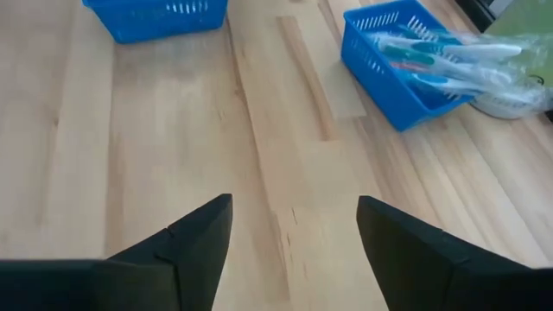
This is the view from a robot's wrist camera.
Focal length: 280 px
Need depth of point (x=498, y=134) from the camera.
33.5 cm.
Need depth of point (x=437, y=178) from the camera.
29.4 cm.
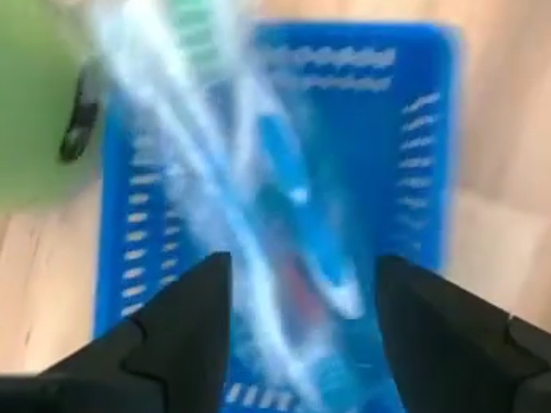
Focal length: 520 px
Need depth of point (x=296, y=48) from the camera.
16.6 cm.
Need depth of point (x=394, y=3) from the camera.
20.8 cm.
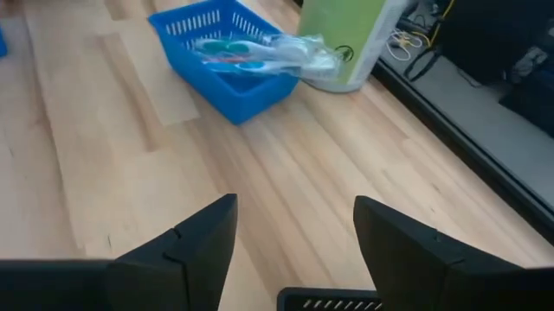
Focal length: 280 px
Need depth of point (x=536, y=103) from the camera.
177.5 cm.
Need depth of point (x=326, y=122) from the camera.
32.8 cm.
